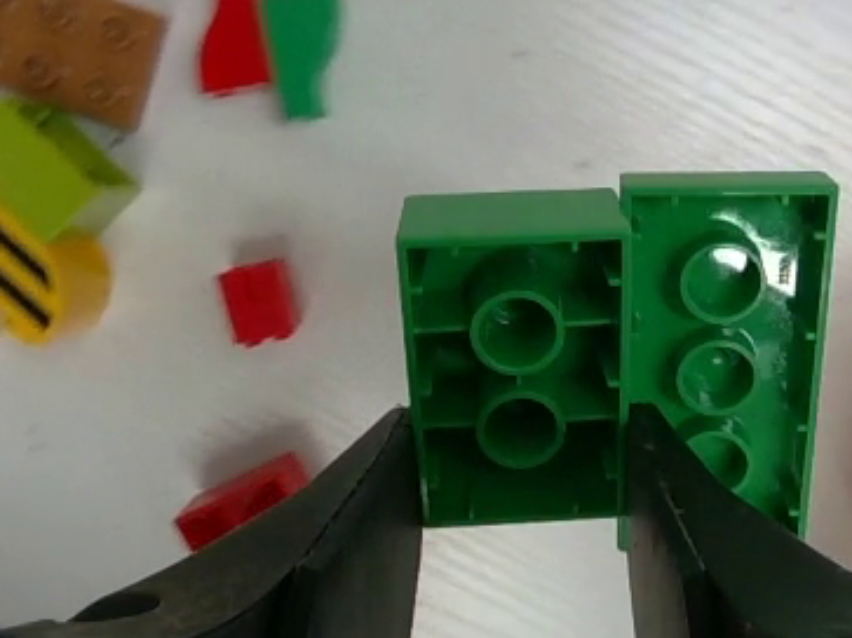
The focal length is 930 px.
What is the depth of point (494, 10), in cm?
25.3
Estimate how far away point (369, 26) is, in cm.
25.1
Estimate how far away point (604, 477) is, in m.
0.146
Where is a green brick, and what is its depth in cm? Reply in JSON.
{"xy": [510, 277], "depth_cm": 13.3}
